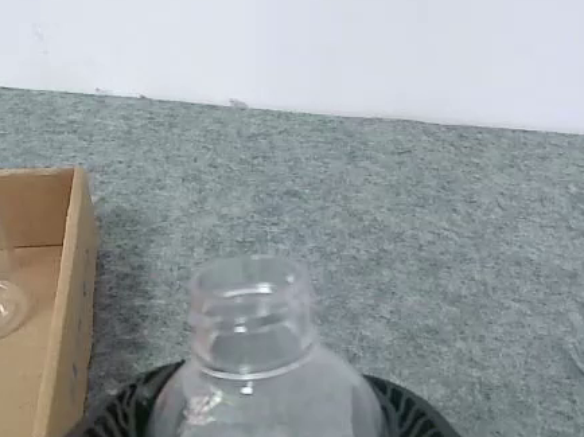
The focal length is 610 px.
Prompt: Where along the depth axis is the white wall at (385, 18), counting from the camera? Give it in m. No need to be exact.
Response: 0.37m.

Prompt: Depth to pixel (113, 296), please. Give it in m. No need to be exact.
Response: 0.29m.

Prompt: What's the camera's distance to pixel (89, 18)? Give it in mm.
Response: 381mm.

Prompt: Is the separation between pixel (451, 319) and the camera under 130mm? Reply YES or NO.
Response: NO.

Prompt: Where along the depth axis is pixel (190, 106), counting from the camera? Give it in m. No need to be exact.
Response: 0.40m.

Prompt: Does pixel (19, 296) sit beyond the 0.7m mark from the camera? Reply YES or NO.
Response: NO.

